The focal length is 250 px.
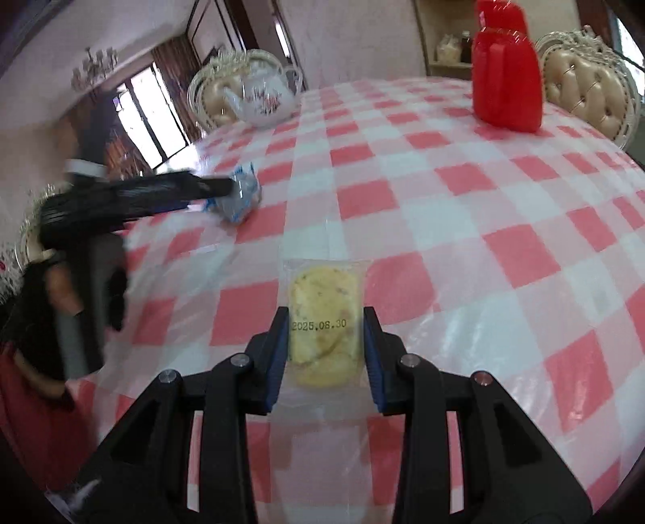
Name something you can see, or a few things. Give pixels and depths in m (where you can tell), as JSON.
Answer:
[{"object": "checked tablecloth", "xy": [444, 202], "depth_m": 0.203}, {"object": "clear-wrapped yellow biscuit", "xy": [325, 323]}]

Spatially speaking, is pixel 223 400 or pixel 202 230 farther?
pixel 202 230

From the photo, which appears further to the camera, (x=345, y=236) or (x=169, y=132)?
(x=169, y=132)

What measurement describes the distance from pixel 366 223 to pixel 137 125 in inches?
208.63

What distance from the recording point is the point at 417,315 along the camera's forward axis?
0.143 m

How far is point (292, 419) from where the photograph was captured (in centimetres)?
11.7

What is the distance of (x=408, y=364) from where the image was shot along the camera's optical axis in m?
0.073

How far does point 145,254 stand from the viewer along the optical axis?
0.286 meters

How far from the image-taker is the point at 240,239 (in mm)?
243

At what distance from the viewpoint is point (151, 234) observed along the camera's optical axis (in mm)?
321

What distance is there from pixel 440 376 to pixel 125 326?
0.292 meters

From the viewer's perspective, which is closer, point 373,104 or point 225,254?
point 225,254

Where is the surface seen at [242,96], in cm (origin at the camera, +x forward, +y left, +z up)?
(46.8, 19.4, 36.7)

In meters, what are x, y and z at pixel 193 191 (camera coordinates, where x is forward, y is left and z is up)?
(0.158, 0.096, 0.046)

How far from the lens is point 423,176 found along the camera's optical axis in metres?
0.237

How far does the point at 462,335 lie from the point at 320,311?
3.46 inches

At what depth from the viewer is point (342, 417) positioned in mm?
112

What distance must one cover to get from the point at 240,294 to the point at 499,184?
10.53 inches
